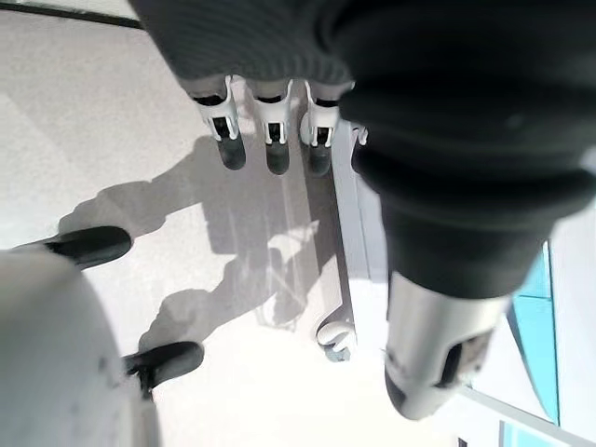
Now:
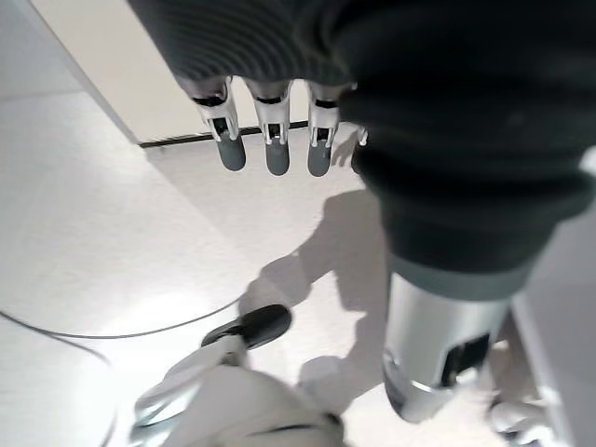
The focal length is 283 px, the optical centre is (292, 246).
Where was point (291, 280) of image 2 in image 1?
[143, 208]
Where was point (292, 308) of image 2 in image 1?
[141, 236]
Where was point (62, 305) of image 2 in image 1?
out of view
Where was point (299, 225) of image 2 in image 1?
[157, 149]
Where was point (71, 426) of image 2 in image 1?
out of view
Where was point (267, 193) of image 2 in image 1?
[118, 102]
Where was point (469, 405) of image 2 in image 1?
[304, 326]
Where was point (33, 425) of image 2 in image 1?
out of view
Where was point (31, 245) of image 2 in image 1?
out of view
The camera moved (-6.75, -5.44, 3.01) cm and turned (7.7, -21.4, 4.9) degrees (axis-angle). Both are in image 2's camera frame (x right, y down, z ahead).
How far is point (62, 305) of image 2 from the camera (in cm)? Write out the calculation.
Match in image 1: out of view, so can't triangulate
Estimated depth ≈ 59.0 cm
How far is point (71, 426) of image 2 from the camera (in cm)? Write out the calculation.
Match in image 1: out of view, so can't triangulate
Estimated depth ≈ 56.8 cm
